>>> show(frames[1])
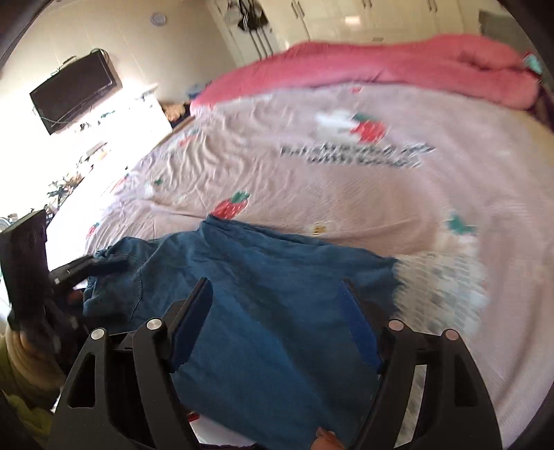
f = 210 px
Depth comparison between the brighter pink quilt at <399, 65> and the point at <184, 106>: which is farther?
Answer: The point at <184, 106> is the more distant one.
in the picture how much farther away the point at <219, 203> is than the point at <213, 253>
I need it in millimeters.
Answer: By about 97 mm.
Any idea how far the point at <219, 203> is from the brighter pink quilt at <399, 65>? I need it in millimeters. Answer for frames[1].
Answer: approx 643 mm
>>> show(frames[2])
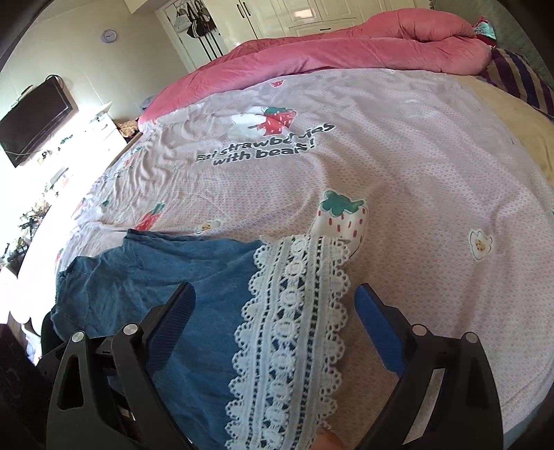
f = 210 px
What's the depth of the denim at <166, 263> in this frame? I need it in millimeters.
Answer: Looks like 211 mm.
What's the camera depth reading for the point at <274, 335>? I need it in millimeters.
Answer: Around 116 mm.
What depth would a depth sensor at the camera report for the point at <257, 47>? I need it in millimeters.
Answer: 1047 mm from the camera.
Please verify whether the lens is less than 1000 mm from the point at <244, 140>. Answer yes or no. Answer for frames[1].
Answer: Yes
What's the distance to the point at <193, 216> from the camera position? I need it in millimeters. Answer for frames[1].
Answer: Looks like 336 mm.
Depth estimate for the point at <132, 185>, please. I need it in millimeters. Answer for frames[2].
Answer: The point at <132, 185> sits about 439 mm away.
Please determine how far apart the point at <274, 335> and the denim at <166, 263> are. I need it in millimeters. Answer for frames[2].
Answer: Roughly 155 mm in a straight line.
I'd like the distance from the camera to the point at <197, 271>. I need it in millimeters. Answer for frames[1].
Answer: Close to 235 mm.
